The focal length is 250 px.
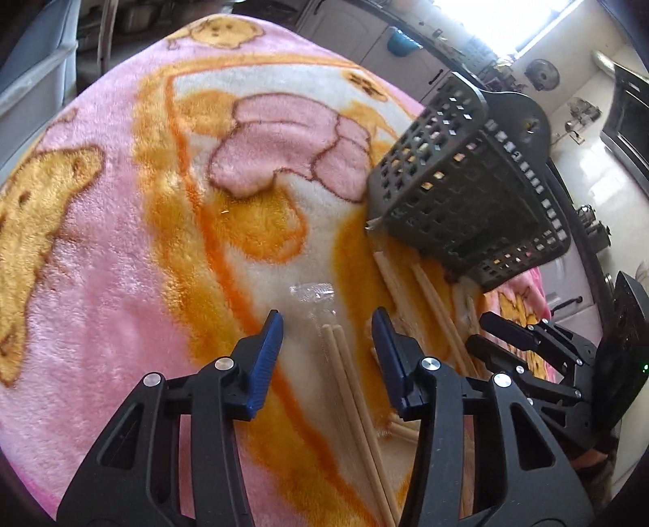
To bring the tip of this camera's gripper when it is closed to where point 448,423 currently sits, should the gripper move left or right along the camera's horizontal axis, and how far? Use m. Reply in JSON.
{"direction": "right", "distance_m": 0.033}

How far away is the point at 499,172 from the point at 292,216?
135mm

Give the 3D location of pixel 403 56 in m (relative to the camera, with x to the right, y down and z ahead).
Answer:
(0.425, -1.083, 0.965)

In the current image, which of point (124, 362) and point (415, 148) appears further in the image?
point (415, 148)

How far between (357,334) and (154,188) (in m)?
0.15

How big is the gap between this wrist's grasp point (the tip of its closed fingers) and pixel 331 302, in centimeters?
1.5

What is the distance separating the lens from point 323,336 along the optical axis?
13.0 centimetres

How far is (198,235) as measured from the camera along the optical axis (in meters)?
0.12

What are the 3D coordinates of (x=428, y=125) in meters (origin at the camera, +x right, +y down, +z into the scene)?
(0.072, -0.092, 0.145)

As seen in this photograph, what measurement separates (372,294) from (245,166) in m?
0.12

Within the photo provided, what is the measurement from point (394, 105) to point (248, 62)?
25.4cm

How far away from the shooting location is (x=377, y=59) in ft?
3.40

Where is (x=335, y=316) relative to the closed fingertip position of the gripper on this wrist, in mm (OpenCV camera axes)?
(7, -2, 9)

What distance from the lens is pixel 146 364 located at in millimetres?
83

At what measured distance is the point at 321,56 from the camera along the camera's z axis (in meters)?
0.34

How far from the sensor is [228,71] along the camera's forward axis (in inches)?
7.77

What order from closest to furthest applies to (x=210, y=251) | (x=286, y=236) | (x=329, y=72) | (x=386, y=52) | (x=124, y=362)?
(x=124, y=362), (x=210, y=251), (x=286, y=236), (x=329, y=72), (x=386, y=52)

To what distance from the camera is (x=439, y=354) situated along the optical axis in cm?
16.4

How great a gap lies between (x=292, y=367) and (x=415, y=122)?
186mm

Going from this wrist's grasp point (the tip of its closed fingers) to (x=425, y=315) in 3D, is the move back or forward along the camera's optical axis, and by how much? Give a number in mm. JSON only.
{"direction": "forward", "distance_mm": 41}

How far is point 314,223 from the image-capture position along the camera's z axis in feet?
0.53

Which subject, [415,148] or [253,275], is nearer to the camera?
[253,275]

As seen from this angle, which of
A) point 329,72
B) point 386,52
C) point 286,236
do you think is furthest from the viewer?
point 386,52

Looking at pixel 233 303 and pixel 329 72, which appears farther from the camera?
pixel 329 72

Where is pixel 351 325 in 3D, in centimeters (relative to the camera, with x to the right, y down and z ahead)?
(1.6, 3.9, 14.1)

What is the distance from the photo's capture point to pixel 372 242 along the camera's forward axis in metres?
0.18

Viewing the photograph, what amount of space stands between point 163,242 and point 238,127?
0.362 ft
